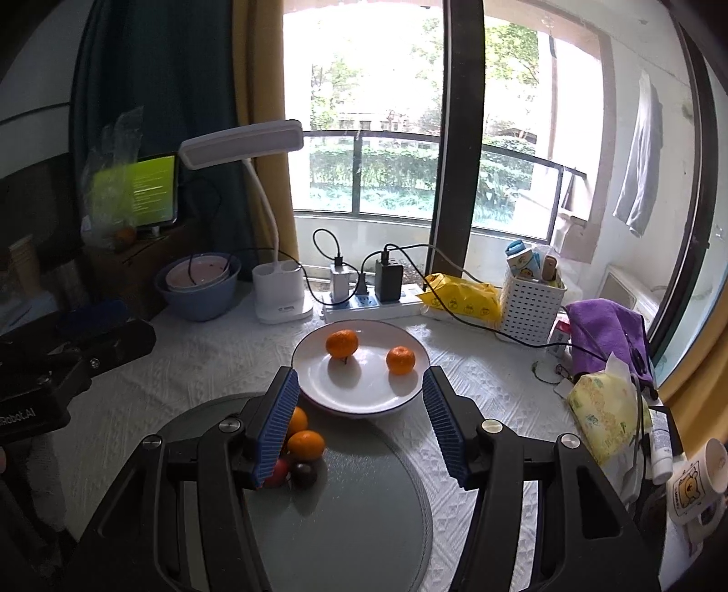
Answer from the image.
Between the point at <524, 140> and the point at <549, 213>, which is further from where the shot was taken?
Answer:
The farther one is the point at <549, 213>.
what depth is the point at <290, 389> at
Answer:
Estimated at 11 cm.
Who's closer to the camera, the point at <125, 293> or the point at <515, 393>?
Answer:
The point at <515, 393> is closer.
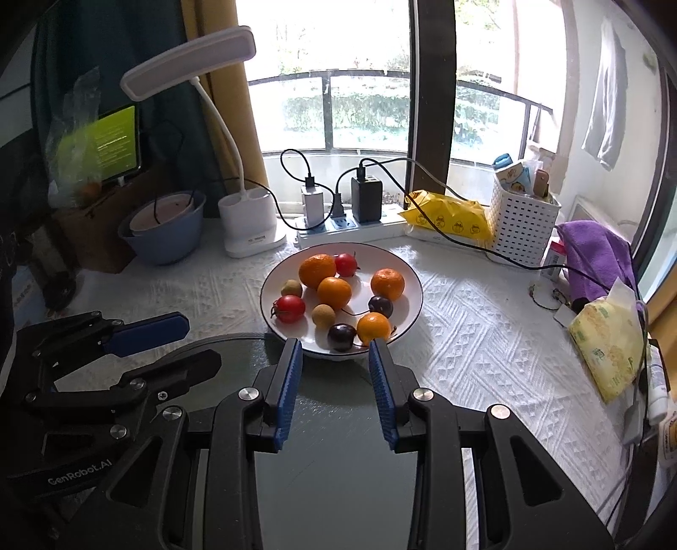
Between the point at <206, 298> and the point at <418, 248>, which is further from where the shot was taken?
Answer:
The farther one is the point at <418, 248>.
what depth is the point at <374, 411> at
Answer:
Estimated at 20 cm.
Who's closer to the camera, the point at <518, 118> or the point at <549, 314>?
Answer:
The point at <549, 314> is closer.
